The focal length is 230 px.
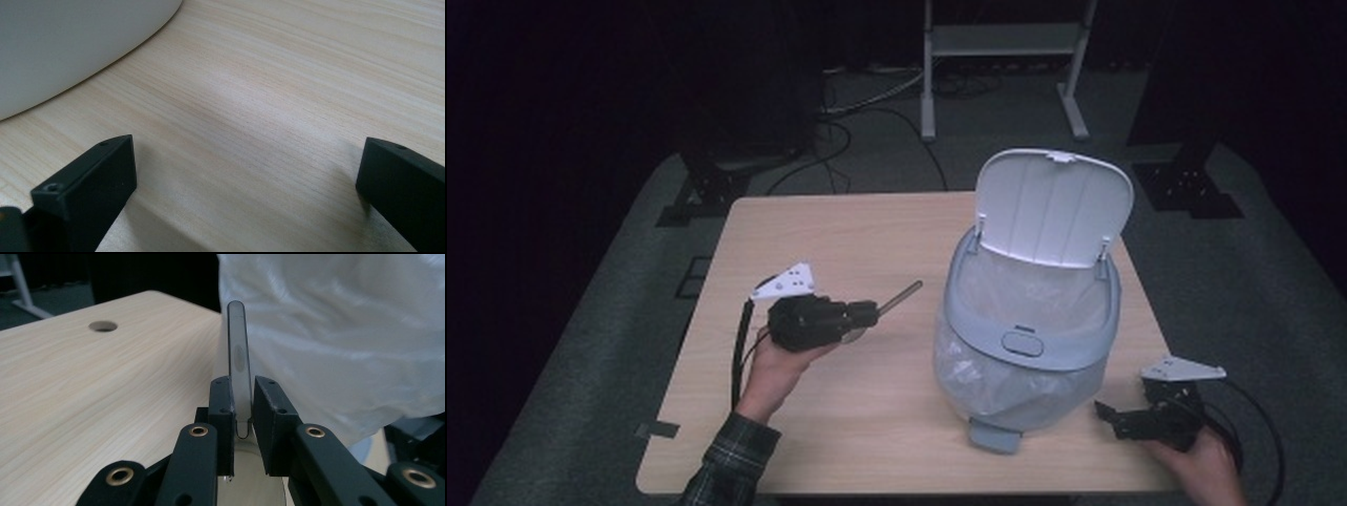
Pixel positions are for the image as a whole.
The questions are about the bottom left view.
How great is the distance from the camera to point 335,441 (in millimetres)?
66

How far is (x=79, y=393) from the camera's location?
292 mm

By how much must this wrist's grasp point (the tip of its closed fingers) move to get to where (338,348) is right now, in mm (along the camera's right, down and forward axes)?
(73, -30, 48)

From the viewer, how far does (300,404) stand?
0.189m

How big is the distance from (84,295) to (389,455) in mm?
2555

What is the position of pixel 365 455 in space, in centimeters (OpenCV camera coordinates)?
(19.3, 10.2, 30.7)

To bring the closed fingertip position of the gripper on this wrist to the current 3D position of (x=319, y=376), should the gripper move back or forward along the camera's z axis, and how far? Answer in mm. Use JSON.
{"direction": "forward", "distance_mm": 59}

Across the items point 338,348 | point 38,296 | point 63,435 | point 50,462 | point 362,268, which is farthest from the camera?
point 38,296

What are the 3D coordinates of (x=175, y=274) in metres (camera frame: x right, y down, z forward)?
(-0.329, -0.744, 1.596)

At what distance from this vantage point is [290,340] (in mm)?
177

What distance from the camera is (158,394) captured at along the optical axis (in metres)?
0.320

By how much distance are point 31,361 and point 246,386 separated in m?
0.357

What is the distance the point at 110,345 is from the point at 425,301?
0.405m

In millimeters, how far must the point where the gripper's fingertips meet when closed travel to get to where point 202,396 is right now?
225

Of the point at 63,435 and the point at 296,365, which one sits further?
the point at 63,435

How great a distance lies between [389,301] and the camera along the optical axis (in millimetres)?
139

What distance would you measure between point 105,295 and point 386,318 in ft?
5.681

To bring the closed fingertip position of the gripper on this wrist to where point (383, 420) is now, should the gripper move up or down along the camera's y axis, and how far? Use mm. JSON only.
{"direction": "down", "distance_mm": 24}

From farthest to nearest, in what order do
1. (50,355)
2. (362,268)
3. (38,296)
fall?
(38,296), (50,355), (362,268)

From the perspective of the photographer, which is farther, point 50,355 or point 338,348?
point 50,355

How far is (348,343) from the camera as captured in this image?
159 millimetres

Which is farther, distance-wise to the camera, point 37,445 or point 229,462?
point 37,445

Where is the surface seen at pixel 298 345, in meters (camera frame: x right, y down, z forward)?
(0.058, -0.027, 0.174)

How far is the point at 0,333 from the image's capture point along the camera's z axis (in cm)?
35.5

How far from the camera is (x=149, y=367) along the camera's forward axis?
0.362 m

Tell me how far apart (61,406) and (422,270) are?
0.348 metres

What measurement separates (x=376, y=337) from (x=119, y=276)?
69.06 inches
